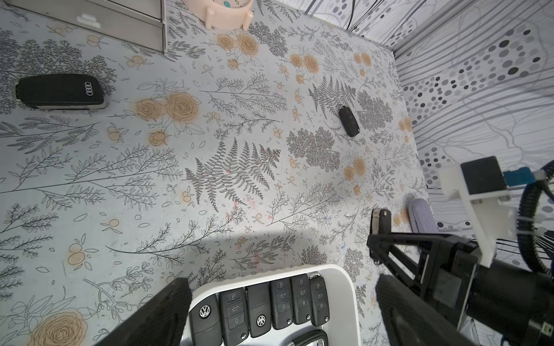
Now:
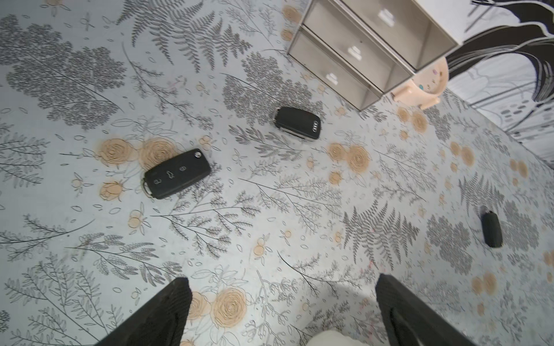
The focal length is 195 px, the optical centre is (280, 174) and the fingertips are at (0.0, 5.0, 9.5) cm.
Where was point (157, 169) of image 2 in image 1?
out of view
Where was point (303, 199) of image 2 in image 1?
[121, 177]
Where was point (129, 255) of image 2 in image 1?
out of view
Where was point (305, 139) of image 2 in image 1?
[90, 109]
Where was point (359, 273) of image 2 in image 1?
[226, 218]
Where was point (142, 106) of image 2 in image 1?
out of view
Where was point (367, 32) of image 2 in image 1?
out of view
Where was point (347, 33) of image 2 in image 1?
out of view
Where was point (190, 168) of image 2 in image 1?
out of view
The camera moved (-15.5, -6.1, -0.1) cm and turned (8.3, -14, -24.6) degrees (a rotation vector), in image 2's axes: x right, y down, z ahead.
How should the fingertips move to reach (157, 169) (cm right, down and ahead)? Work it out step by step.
Match in image 1: out of view, so can't triangulate
Depth by eye ≈ 20.6 cm
Right of the camera = (x − centre x) × depth ÷ focal length = (157 − 280) × 20.6 ÷ 195 = -13.0 cm
Down from the camera = (y − centre y) × depth ÷ focal length = (169 − 174) × 20.6 ÷ 195 = -0.5 cm
Offset = (right, down, depth) − fingertips = (-13.0, -0.5, 20.6) − (0.0, 5.0, 9.5) = (-13.0, -5.5, 11.1) cm
If I closed now, would that point be between the fingertips? no
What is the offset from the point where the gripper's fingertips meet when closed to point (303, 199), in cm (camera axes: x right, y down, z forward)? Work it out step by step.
Match in image 1: (121, 177)
Lens distortion: small
Without the rotation = (121, 177) rotated by (-8.3, 14, 24.6) degrees = (193, 155)
Shift in x = 193 − 303 = -110 px
Pixels from centre = 193 − 280 = -87 px
Depth = (focal length × move right − pixels from centre × move ahead) ÷ shift = (195 × (-15.5) − (-87) × (-0.1)) ÷ (-110) = (-3022.5 − 8.7) ÷ (-110) = -3031.2 ÷ (-110) = 27.6 cm
Right of the camera ≈ 3.4 cm
Down from the camera ≈ 3.3 cm
Offset = (right, down, depth) − fingertips = (3.4, 3.3, 27.6) − (0.0, 5.0, 9.5) = (3.4, -1.7, 18.1) cm
If I closed now, would that point be between the fingertips? no
